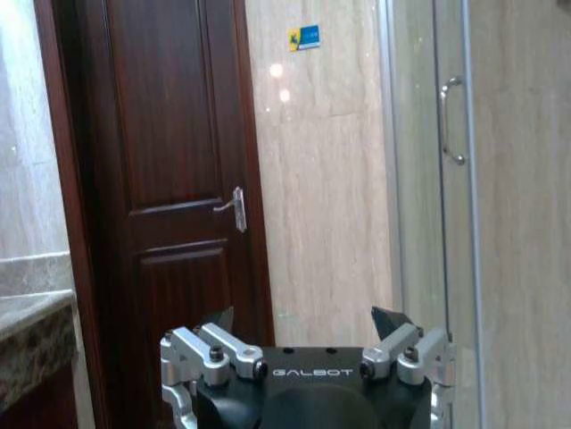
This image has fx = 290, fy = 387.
Looking through the camera, the surface at (359, 294) is about 1.245m away.
The actual distance between the surface at (252, 111) and the surface at (186, 91) is close to 0.347m.
The distance from the camera to the surface at (336, 58) is 1.187m.
From the lens, the surface at (369, 382) is about 0.131m away.
The camera sees the surface at (541, 46) at a depth of 1.156m.
The distance of the surface at (359, 294) from the surface at (541, 46) is about 1.037m.
The surface at (335, 243) and the surface at (369, 382) sit about 1.117m from each other.
